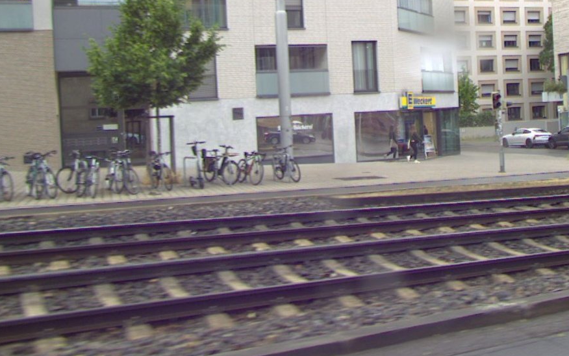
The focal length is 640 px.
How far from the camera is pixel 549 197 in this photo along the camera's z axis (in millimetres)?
13795

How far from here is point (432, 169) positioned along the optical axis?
21869 millimetres

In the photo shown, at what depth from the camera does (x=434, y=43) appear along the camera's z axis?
33707mm

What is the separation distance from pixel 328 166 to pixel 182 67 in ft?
23.6

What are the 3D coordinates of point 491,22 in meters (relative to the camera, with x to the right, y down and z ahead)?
(24.36, -17.54, 72.54)

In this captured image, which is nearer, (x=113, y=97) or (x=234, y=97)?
(x=113, y=97)

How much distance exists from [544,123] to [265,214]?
4852cm

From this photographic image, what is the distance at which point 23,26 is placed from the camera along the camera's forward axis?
25.0 m

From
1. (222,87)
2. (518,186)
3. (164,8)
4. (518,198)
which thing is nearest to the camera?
(518,198)

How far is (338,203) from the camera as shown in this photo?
1154cm

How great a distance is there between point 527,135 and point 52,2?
108 feet

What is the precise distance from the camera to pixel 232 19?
27.2 m

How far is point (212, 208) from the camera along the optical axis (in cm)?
1160

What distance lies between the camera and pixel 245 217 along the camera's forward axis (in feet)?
35.3

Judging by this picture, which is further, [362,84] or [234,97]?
[362,84]

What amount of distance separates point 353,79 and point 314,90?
211cm

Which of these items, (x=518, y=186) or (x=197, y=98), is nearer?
(x=518, y=186)

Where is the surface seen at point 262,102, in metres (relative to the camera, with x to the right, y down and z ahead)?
(-0.95, -3.16, 27.84)

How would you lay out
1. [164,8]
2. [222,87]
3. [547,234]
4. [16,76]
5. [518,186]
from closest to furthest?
[547,234] → [518,186] → [164,8] → [16,76] → [222,87]

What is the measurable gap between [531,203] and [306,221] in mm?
5036

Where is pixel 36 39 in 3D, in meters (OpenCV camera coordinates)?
(-9.65, -5.23, 25.19)

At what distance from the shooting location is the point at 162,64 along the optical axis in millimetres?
18136

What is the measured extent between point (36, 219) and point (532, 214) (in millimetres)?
8296
